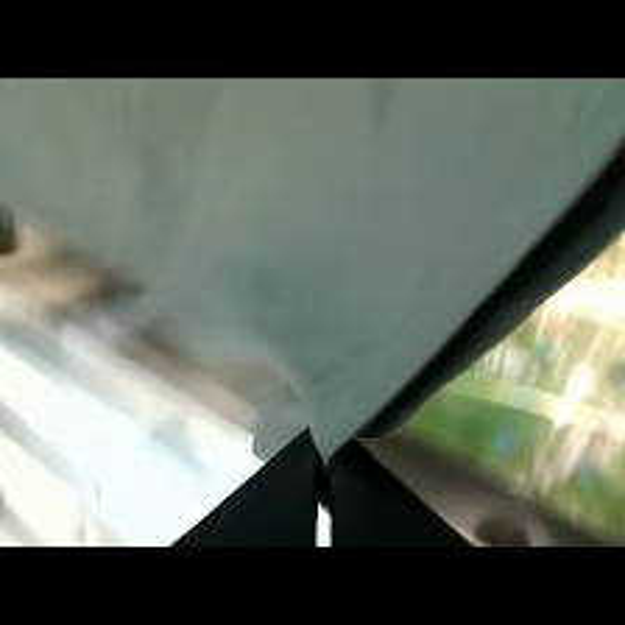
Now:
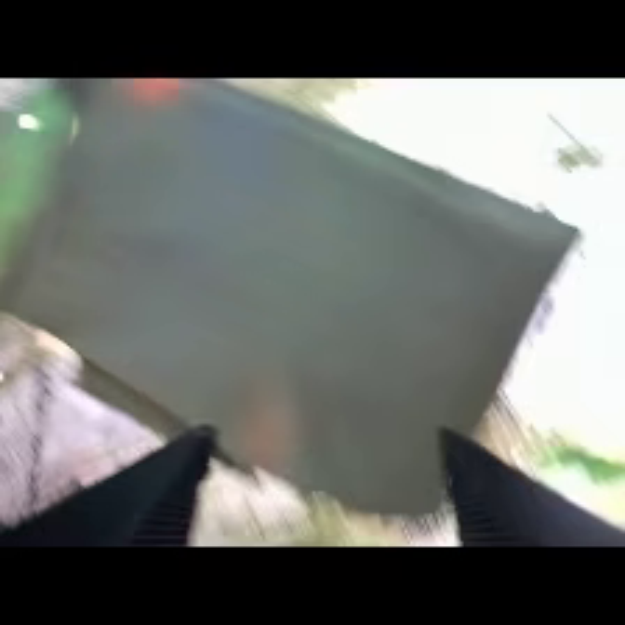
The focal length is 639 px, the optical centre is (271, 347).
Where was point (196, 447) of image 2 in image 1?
on the gripper
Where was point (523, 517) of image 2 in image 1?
on the gripper
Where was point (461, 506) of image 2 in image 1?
on the gripper
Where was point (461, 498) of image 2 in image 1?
on the gripper
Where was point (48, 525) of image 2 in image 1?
on the gripper
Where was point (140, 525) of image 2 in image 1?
on the gripper
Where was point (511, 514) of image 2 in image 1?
on the gripper
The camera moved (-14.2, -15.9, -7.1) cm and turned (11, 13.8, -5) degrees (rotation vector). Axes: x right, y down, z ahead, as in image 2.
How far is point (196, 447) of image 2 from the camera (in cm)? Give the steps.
Same point in image 1: it moves with the camera, so can't triangulate
Estimated depth ≈ 15.2 cm
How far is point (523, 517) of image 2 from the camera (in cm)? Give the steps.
Same point in image 1: it moves with the camera, so can't triangulate
Estimated depth ≈ 11.5 cm
